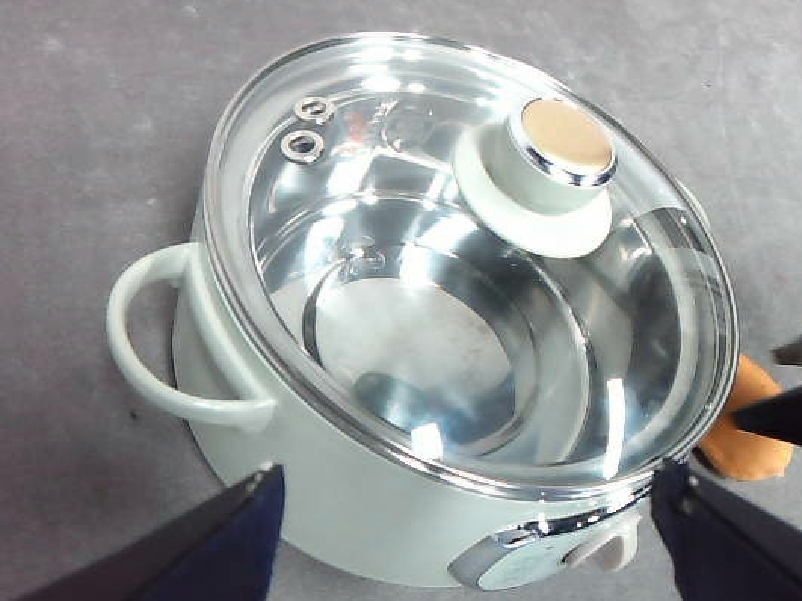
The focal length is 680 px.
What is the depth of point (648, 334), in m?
0.35
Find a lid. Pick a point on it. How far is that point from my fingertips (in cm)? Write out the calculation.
Where the fingertips would meet: at (470, 483), depth ≈ 13.3 cm
Lid: at (453, 254), depth ≈ 41.7 cm
Ahead = object depth − fingertip depth = 41.7 − 13.3 = 28.4 cm
Right of the fingertips ≈ -1.0 cm
Down from the fingertips ≈ -8.2 cm
Distance = √(ahead² + right² + down²) = √(28.4² + (-1.0)² + (-8.2)²) = 29.6 cm
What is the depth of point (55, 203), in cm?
38.0
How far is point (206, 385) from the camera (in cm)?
26.9
